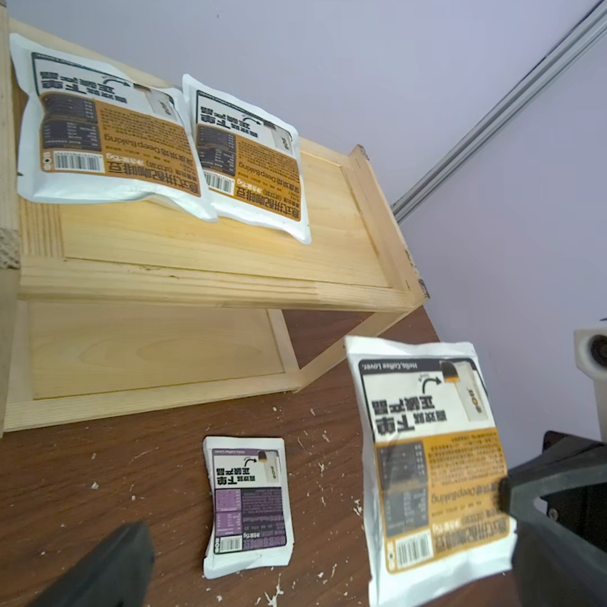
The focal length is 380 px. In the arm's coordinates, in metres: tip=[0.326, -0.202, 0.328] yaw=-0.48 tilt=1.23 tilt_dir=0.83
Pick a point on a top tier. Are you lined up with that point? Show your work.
Top tier: pixel (138, 250)
Going straight down, the gripper lands at: (83, 601)
Error right in the picture ~ -0.060 m (as if seen from straight overhead; perspective puts the point's pixel right of the landing spot)
Error up in the picture ~ 0.137 m
Picture right, in the arm's axes = (cos(yaw), sin(yaw)) = (cos(-0.48), sin(-0.48)) = (0.887, -0.462)
Picture up, in the arm's axes = (-sin(yaw), cos(yaw)) = (0.462, 0.887)
Move = error right * picture right + error up * picture up = -0.060 * (0.887, -0.462) + 0.137 * (0.462, 0.887) = (0.010, 0.149) m
Goal = tip + move = (0.326, -0.202) + (0.010, 0.149) = (0.336, -0.053) m
Distance to move = sqrt(0.010**2 + 0.149**2) = 0.149 m
Lined up (within 0.02 m)? 0.149 >= 0.02, so no
